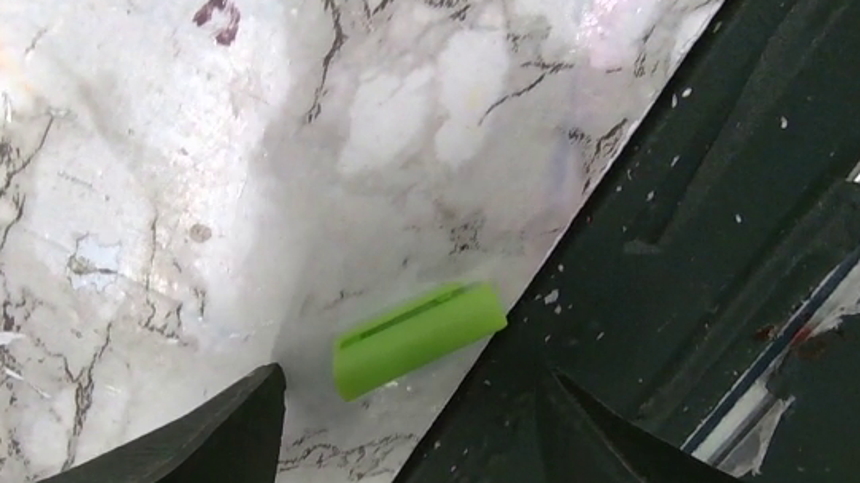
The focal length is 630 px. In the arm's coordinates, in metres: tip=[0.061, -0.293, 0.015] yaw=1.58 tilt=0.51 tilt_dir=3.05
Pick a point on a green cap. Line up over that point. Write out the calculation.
Green cap: at (418, 337)
Where the gripper would land: (409, 380)
Gap right in the image ~ 0.002 m
Gap up in the image ~ 0.012 m
Image right, in the arm's axes = (cos(yaw), sin(yaw)) = (cos(1.58), sin(1.58)) = (-0.009, 1.000)
Image up, in the arm's axes = (-sin(yaw), cos(yaw)) = (-1.000, -0.009)
Move = gap right * image right + gap up * image up = 0.002 * (-0.009, 1.000) + 0.012 * (-1.000, -0.009) = (-0.012, 0.002) m
Target = tip + move = (0.061, -0.293) + (-0.012, 0.002) = (0.049, -0.291) m
Length of the move = sqrt((-0.012)**2 + 0.002**2) = 0.012 m
Already lined up (within 0.02 m)? 0.012 < 0.02, so yes
